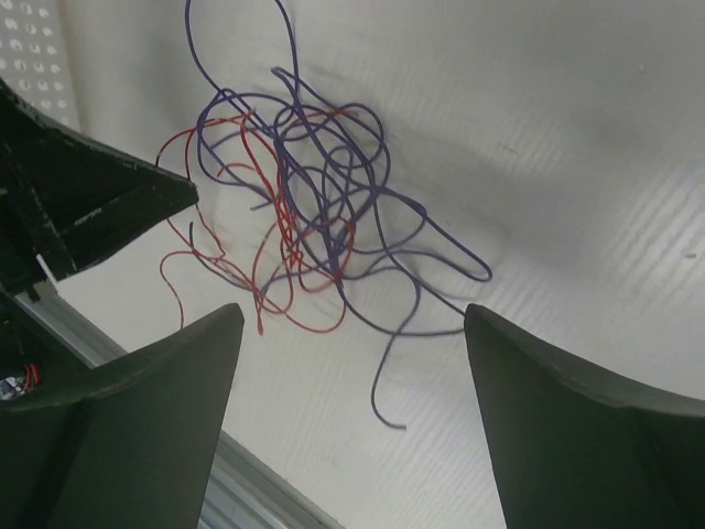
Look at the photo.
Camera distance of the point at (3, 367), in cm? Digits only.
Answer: 40.2
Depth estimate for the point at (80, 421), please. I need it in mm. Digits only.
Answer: 65
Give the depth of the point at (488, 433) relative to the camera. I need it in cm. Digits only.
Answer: 12.6
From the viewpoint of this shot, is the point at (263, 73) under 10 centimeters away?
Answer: no
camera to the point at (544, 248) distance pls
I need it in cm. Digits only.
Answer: 19.5
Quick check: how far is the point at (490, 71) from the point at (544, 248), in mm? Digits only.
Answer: 83
